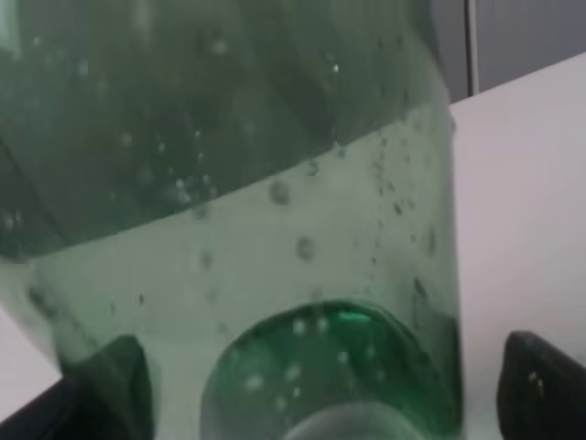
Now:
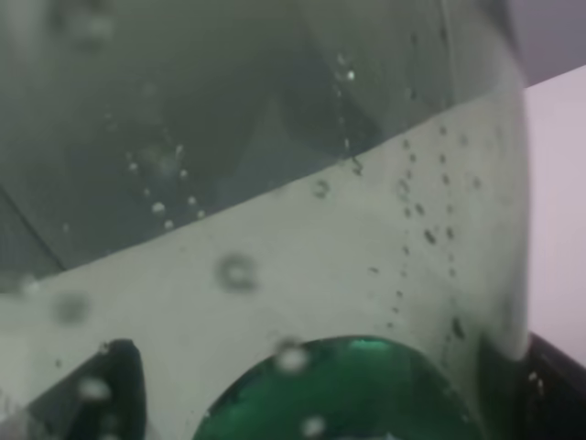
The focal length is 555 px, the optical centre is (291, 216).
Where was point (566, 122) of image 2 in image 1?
[531, 122]
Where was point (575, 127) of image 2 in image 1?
[539, 127]
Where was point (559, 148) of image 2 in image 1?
[524, 146]
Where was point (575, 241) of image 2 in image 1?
[534, 228]
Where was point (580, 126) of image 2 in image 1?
[543, 126]
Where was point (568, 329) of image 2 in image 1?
[524, 304]
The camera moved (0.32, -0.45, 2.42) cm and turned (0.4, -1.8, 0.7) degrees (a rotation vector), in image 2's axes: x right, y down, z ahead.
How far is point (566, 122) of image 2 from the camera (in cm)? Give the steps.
Match in image 1: (531, 122)
Lens distortion: small
With the camera's turn undone = (531, 122) rotated by (-0.4, 1.8, -0.7) degrees = (551, 122)
Disparity in x = 551 - 566 = -15 px
Pixels from centre = 551 - 291 = 260 px
Depth = (focal length * move right - pixels from centre * move ahead) / disparity = (555 * 0.32 - 260 * 2.42) / (-15) = (177.6 - 629.2) / (-15) = -451.6 / (-15) = 30.1 cm
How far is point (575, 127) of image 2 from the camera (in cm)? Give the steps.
Match in image 1: (539, 127)
Lens distortion: small
With the camera's turn undone = (539, 127) rotated by (-0.4, 1.8, -0.7) degrees = (559, 127)
Disparity in x = 559 - 575 = -16 px
Pixels from centre = 559 - 291 = 268 px
Depth = (focal length * move right - pixels from centre * move ahead) / disparity = (555 * 0.32 - 268 * 2.42) / (-16) = (177.6 - 648.56) / (-16) = -470.96 / (-16) = 29.4 cm
